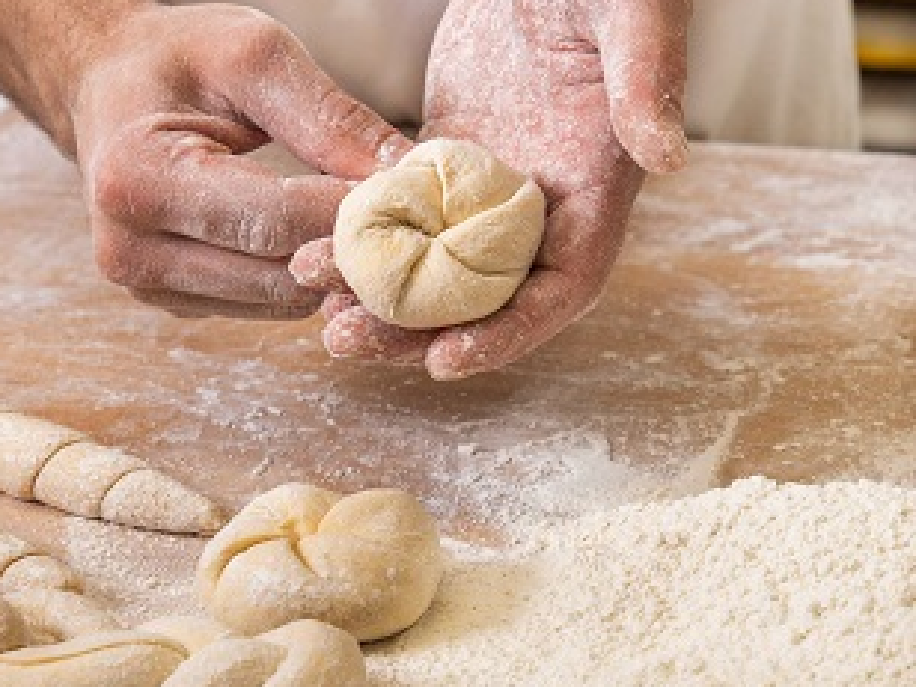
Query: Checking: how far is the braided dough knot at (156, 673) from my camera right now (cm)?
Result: 92.3 centimeters
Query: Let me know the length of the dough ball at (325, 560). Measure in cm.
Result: 7.3 centimeters
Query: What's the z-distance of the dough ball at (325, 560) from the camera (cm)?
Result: 96.5 centimeters
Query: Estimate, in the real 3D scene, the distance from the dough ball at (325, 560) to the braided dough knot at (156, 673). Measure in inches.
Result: 2.8 inches
